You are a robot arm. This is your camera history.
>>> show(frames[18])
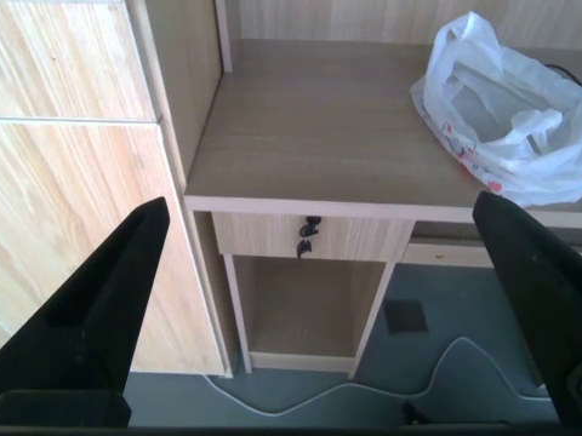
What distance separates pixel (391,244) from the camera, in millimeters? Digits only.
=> 570
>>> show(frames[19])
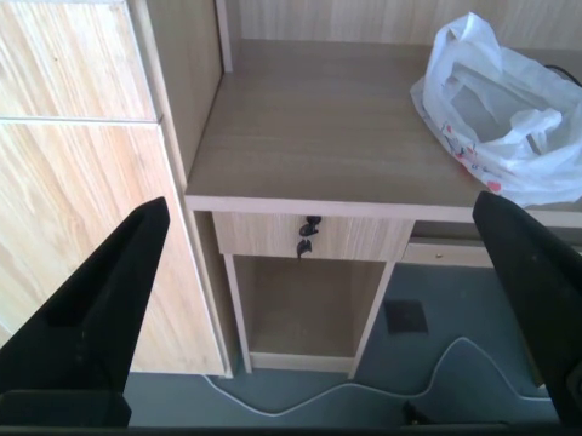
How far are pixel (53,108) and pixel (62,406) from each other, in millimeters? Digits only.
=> 426
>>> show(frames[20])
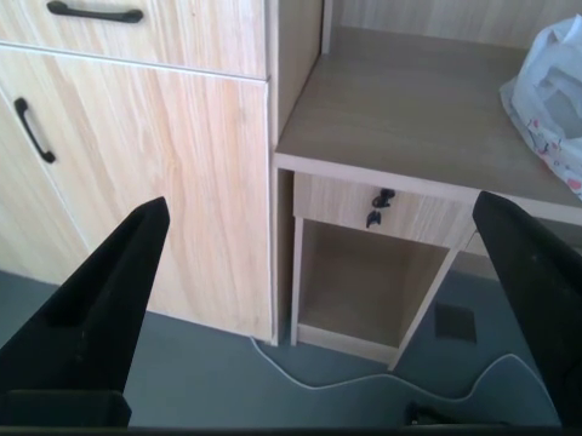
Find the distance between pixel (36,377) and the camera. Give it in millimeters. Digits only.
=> 70
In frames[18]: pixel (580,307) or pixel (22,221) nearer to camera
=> pixel (580,307)
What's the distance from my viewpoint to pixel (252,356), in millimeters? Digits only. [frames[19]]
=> 925
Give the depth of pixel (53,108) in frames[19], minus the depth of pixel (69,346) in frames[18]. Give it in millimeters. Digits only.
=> 330
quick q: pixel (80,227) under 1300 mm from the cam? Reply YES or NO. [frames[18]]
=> YES.
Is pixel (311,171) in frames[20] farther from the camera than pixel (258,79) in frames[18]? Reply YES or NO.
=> NO.
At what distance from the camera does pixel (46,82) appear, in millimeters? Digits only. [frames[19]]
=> 387
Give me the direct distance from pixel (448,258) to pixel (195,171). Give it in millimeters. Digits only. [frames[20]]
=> 434
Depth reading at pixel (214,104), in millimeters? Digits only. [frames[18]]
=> 621
